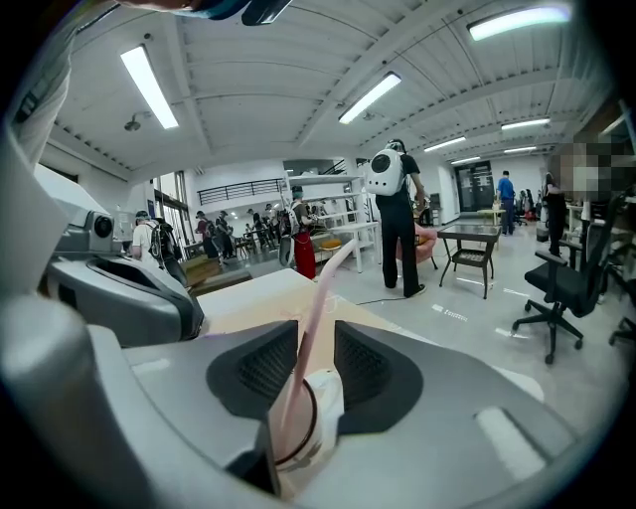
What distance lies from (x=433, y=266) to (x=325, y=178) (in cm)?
276.9

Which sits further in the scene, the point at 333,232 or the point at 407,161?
the point at 333,232

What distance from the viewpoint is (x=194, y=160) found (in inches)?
93.86

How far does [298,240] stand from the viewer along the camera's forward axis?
2417 mm

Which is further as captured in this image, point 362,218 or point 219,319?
point 362,218

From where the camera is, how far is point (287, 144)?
315.8cm

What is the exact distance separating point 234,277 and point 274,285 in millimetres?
2862

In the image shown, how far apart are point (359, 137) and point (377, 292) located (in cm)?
390.3

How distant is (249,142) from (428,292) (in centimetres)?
415.2

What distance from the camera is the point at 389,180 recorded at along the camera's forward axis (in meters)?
1.22

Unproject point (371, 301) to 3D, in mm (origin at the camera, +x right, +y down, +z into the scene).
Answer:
(609, 571, 1595)

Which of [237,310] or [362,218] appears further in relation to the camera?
[362,218]

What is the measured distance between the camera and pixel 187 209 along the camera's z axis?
240.56 inches

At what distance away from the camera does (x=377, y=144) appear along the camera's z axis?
135.37 inches

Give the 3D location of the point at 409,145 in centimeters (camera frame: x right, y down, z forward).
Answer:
(297.4, -339.0, 378.5)

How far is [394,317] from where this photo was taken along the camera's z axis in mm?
1279

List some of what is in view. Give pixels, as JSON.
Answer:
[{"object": "cup", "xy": [329, 390]}, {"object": "pink straw", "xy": [320, 289]}]

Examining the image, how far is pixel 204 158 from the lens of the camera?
8.123 feet
